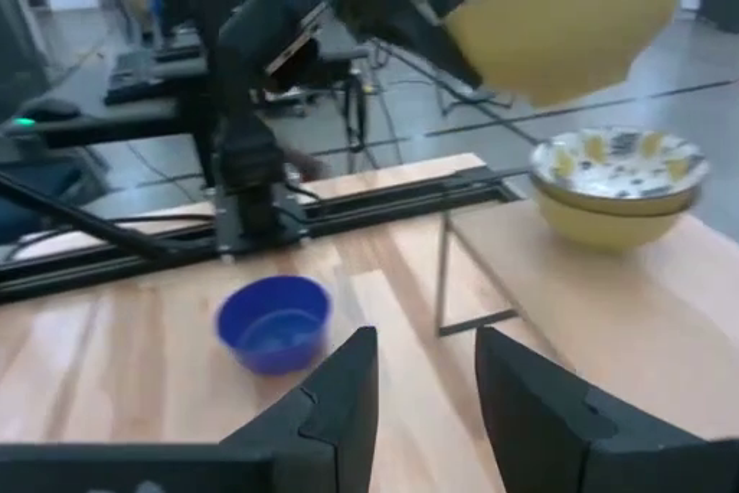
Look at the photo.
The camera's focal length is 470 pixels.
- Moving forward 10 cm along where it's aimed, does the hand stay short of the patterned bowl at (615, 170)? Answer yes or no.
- Yes.
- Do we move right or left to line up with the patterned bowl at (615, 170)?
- Right.
